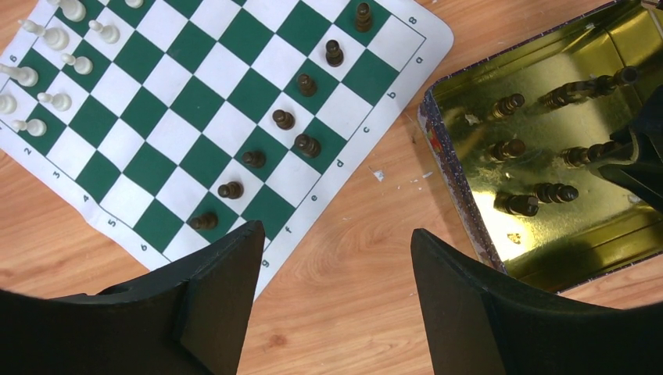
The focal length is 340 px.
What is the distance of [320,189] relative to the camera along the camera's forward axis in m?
0.296

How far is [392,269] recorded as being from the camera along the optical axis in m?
0.293

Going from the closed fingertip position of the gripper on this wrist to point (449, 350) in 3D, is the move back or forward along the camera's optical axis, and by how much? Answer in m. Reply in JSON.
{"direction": "back", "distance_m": 0.054}

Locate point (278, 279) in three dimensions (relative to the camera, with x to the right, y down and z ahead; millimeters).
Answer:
(-52, 79, 301)

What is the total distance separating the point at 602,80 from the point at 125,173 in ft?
1.361

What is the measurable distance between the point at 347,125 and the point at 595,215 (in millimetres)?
221

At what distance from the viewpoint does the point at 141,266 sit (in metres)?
0.311

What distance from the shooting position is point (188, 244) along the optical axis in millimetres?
306

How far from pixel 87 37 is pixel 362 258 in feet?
1.070

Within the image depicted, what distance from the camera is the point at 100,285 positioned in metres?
0.314

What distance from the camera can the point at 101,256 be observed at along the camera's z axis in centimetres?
31.4

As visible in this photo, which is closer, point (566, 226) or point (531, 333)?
point (531, 333)

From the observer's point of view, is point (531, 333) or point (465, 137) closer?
point (531, 333)

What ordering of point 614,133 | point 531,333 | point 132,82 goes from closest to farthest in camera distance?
point 531,333, point 614,133, point 132,82

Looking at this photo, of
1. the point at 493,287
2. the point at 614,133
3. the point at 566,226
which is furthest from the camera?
the point at 566,226

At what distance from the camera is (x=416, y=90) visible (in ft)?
0.949

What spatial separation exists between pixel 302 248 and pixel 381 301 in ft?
0.273

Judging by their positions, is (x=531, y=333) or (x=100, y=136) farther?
(x=100, y=136)

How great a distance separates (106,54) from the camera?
31.0 cm

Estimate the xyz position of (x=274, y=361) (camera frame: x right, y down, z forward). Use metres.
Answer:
(-0.057, 0.153, 0.302)

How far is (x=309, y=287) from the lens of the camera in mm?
299

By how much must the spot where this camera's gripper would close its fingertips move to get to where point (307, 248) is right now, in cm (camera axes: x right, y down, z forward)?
(-2.6, 3.2, 14.9)

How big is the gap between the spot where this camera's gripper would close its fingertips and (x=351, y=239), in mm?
149

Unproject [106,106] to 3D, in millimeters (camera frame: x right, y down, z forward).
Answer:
(-215, -79, 311)

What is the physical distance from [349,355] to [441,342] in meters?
0.217

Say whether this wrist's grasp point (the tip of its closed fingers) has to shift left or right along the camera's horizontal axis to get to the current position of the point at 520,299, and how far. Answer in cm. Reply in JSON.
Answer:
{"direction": "right", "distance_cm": 4.0}

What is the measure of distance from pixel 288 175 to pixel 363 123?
7.9 centimetres
